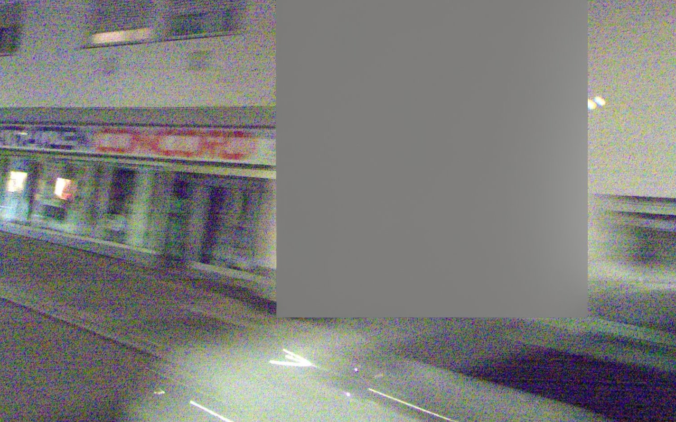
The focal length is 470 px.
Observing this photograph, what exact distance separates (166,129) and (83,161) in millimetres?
3294

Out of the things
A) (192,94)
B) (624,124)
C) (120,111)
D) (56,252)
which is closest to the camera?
(624,124)

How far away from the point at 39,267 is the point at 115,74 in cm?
419

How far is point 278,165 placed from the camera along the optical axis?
9.51 m

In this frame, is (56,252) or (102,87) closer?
(102,87)

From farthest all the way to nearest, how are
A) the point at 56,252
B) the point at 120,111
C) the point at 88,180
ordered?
the point at 88,180 → the point at 56,252 → the point at 120,111

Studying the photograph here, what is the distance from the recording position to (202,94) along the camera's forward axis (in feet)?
29.1

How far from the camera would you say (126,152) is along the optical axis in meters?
11.4

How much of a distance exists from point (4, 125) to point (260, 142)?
9.30m

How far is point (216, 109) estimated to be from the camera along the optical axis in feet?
28.6

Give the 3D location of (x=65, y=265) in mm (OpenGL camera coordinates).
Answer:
(-5399, -1045, -9013)

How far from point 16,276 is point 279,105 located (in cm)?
501

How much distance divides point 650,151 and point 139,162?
10.4m

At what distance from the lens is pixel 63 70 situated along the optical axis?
422 inches

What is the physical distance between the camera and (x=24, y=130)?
13246mm

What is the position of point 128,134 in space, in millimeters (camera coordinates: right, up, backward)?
(-5200, 1820, -11426)

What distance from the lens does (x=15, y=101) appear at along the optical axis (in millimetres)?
11387

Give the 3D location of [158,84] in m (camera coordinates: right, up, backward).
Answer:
(-3.67, 2.47, -9.42)

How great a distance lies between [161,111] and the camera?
9.59m

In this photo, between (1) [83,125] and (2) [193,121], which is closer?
(2) [193,121]

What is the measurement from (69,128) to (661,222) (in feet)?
43.2

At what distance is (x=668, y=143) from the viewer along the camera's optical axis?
17.0 feet

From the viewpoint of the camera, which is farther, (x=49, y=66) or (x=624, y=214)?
(x=49, y=66)
